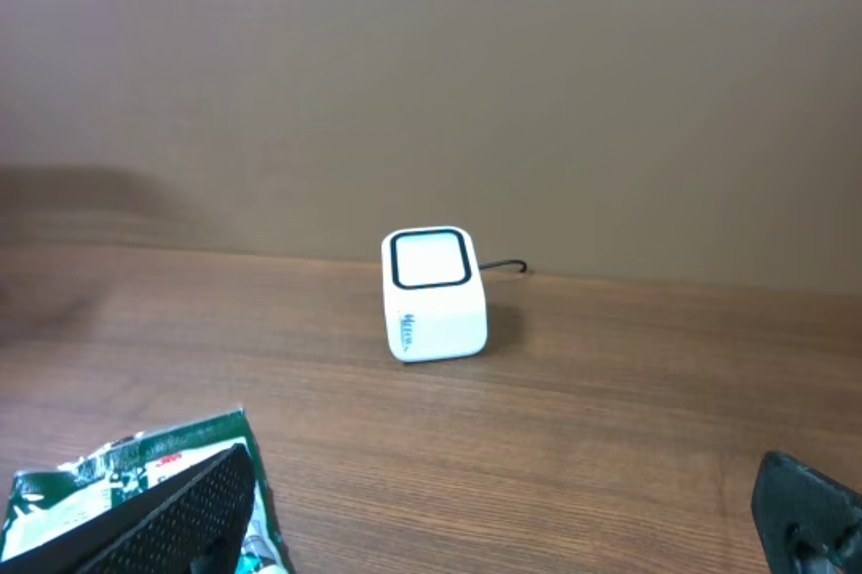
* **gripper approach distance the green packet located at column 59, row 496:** 6.7 inches
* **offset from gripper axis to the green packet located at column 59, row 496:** left: 11.3 inches, down: 7.4 inches
